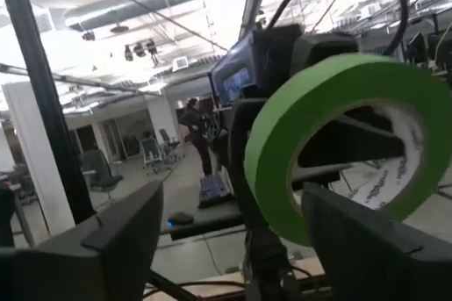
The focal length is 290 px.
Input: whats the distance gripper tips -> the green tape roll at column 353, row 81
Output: The green tape roll at column 353, row 81 is 3.1 inches away.
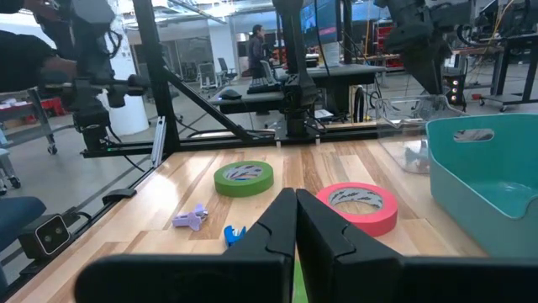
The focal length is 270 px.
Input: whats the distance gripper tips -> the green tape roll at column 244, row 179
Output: The green tape roll at column 244, row 179 is 16.4 inches away.
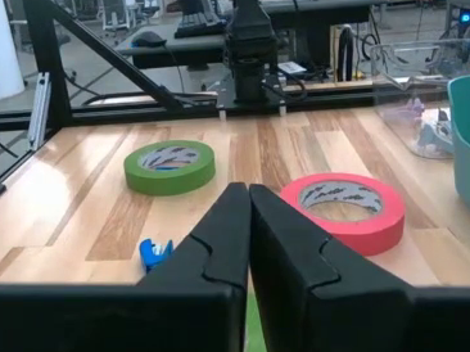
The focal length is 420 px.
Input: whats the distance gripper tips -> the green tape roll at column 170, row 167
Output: The green tape roll at column 170, row 167 is 16.6 inches away.
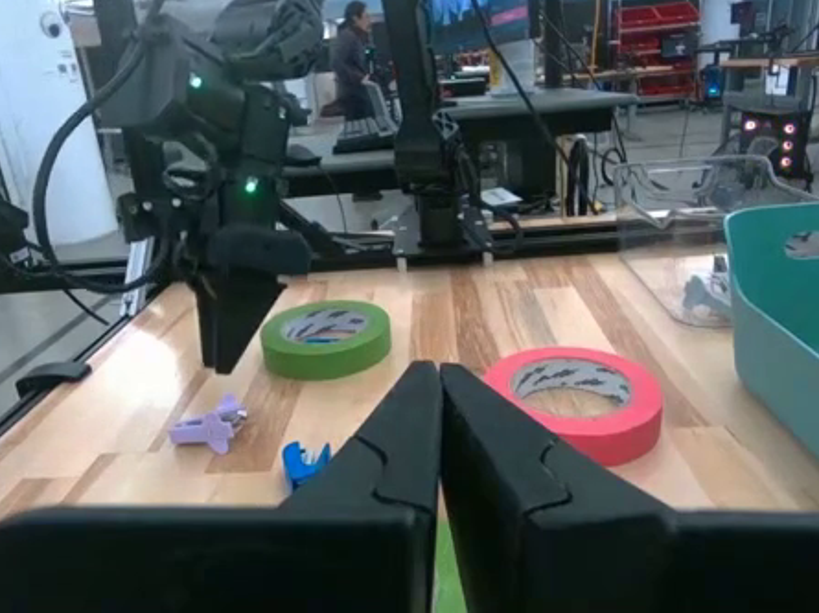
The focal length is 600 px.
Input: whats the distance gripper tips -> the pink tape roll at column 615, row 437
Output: The pink tape roll at column 615, row 437 is 11.5 inches away.
